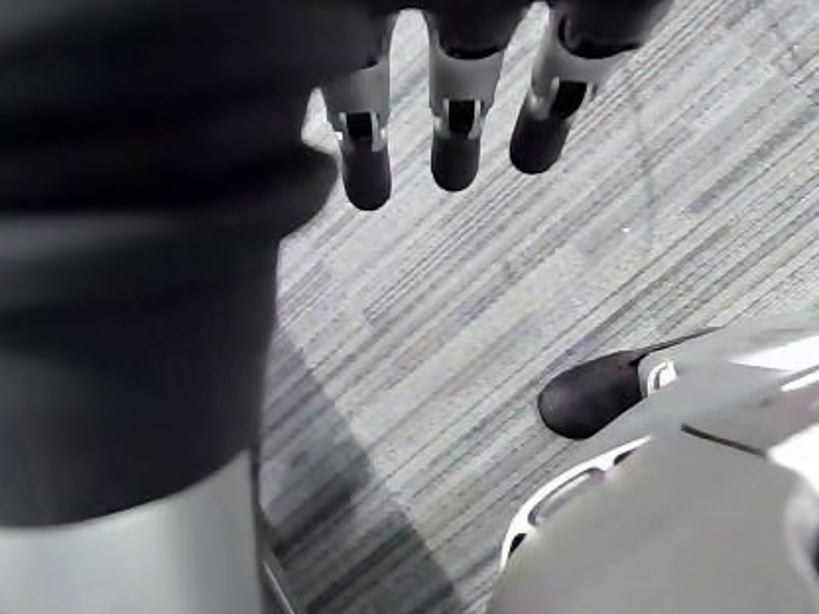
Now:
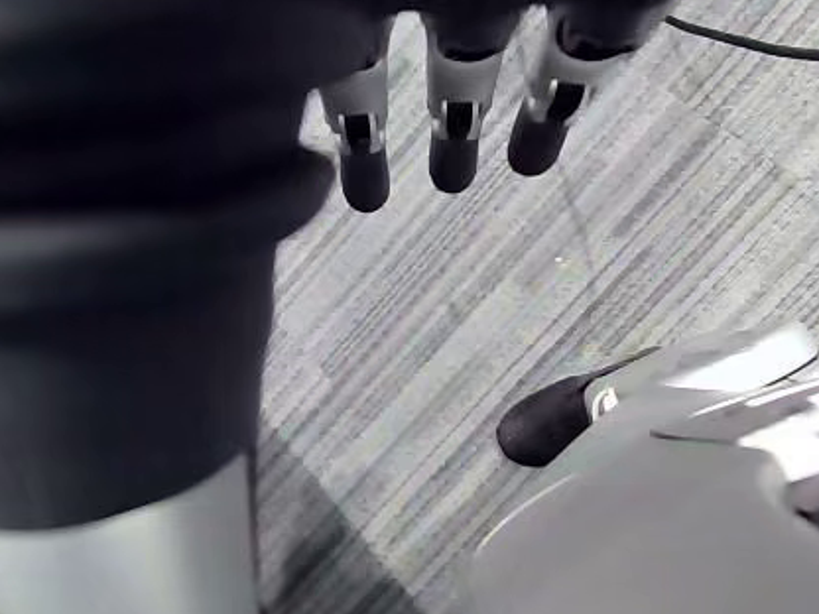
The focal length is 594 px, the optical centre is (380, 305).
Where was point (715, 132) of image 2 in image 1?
[815, 113]
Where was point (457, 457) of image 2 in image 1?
[493, 419]
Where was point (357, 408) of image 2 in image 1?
[395, 358]
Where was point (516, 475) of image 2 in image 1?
[553, 444]
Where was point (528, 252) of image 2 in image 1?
[595, 219]
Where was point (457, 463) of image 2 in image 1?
[493, 425]
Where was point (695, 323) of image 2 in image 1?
[765, 311]
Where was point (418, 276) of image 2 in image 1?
[475, 232]
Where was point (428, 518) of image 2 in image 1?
[455, 476]
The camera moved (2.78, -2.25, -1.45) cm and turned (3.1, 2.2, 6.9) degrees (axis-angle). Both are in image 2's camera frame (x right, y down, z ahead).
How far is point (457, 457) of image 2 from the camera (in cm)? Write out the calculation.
Match in image 1: (493, 419)
Lens distortion: small
With the camera's turn undone = (493, 419) rotated by (-3.1, -2.2, -6.9) degrees = (486, 439)
Disparity in x = 486 − 457 = 29 px
Pixels from centre = 486 − 380 = 106 px
Depth = (focal length × move right − pixels from centre × move ahead) ÷ disparity = (594 × 2.78 − 106 × (-1.45)) ÷ 29 = (1651.32 − (-153.7)) ÷ 29 = 1805.02 ÷ 29 = 62.2 cm
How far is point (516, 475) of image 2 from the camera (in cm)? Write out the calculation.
Match in image 1: (553, 444)
Lens distortion: small
With the camera's turn undone = (553, 444) rotated by (-3.1, -2.2, -6.9) degrees = (548, 456)
Disparity in x = 548 − 516 = 32 px
Pixels from centre = 548 − 380 = 168 px
Depth = (focal length × move right − pixels from centre × move ahead) ÷ disparity = (594 × 2.78 − 168 × (-1.45)) ÷ 32 = (1651.32 − (-243.6)) ÷ 32 = 1894.92 ÷ 32 = 59.2 cm
